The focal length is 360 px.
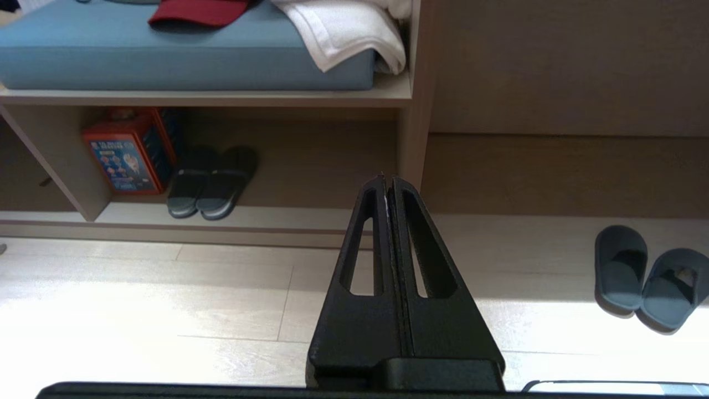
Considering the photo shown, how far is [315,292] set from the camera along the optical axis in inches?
33.49

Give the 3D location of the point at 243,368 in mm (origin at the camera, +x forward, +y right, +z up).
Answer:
(728, -227, -336)

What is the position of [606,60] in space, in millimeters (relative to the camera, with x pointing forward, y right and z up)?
(1066, 747, 425)

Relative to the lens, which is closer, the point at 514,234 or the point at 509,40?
the point at 514,234

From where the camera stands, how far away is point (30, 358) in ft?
2.446

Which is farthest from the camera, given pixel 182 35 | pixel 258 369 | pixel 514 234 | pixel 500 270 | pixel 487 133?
pixel 487 133

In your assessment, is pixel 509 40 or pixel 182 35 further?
pixel 509 40

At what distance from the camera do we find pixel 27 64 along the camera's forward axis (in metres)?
0.648

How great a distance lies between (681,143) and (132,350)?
1708 millimetres

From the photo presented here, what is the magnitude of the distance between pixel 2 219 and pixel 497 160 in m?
1.419

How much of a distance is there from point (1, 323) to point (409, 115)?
39.44 inches

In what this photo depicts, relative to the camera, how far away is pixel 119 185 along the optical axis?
37.76 inches

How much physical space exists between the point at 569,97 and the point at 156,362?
1.357 m

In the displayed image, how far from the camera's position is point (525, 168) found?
1.138 meters

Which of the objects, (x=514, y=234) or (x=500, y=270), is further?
(x=514, y=234)

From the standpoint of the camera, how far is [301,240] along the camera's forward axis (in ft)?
3.032

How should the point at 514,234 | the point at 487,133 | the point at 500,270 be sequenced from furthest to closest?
1. the point at 487,133
2. the point at 514,234
3. the point at 500,270

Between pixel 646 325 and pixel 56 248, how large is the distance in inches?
56.87

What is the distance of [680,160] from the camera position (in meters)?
1.145

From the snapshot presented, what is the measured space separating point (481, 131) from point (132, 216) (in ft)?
3.647

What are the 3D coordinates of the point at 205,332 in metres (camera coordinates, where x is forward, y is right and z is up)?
(0.785, -0.330, -0.284)

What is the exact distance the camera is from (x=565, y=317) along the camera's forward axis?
31.06 inches

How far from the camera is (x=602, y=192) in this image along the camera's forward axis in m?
1.059
